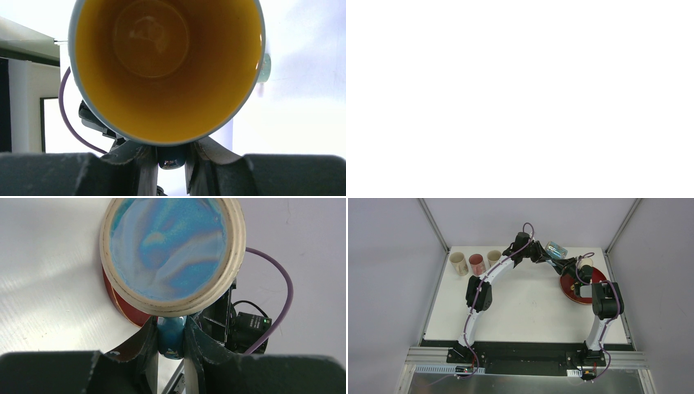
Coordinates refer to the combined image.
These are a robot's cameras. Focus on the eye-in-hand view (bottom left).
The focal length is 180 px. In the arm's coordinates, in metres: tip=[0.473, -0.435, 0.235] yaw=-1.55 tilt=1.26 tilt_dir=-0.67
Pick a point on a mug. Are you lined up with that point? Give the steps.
Mug: pixel (171, 251)
Going straight down, the gripper lands at: (45, 307)
Offset right in the image ≈ -0.037 m, after correcting for the viewing angle (in raw pixels, the point is right of the landing spot)
Offset up in the image ≈ 0.048 m
Image right, in the arm's axes = (cos(yaw), sin(yaw)) = (cos(-1.55), sin(-1.55)) = (0.021, -1.000)
Image up, in the arm's axes = (-sin(yaw), cos(yaw)) = (1.000, 0.021)
Move = offset right × image right + offset up × image up = -0.037 × (0.021, -1.000) + 0.048 × (1.000, 0.021) = (0.047, 0.038) m
Goal = tip + move = (0.473, -0.435) + (0.047, 0.038) = (0.520, -0.397) m
Distance to move = √(0.047² + 0.038²) = 0.060 m
Lined up (within 0.02 m)? 0.060 ≥ 0.02, so no
